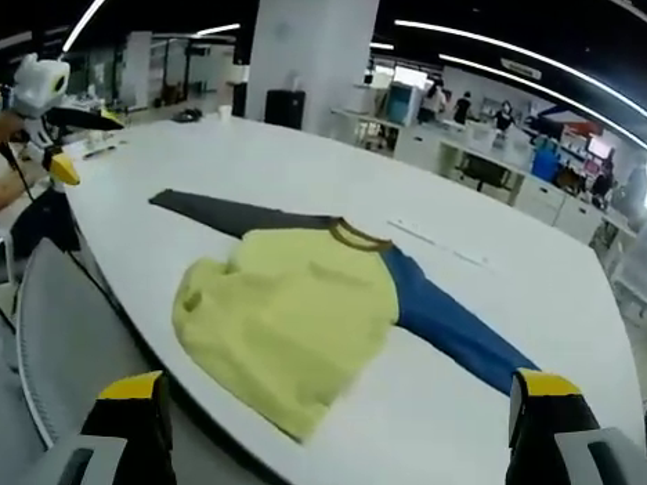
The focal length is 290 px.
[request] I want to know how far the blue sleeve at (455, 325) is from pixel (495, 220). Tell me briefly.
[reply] Just about 59.6 centimeters.
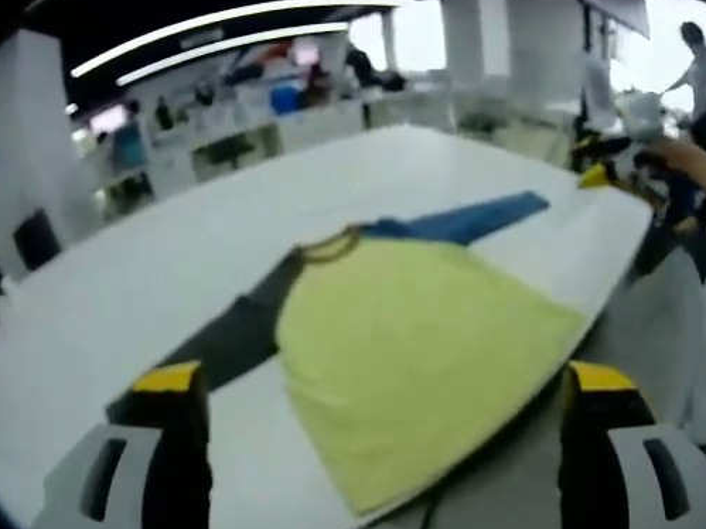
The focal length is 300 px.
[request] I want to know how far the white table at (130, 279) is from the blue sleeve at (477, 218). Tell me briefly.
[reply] Just about 81.7 centimeters.
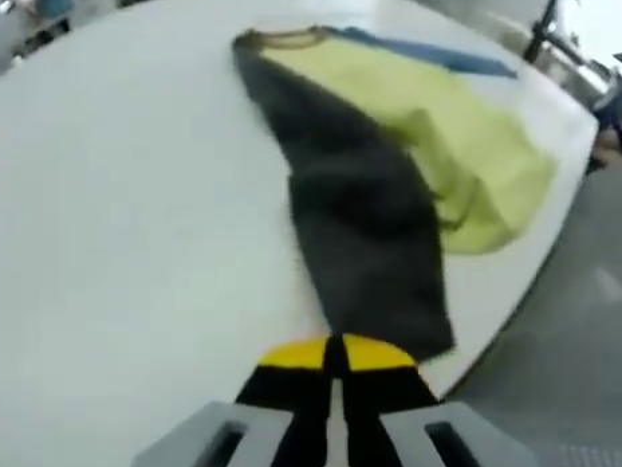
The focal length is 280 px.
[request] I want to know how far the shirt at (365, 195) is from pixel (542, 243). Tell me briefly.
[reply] Just about 17.8 centimeters.
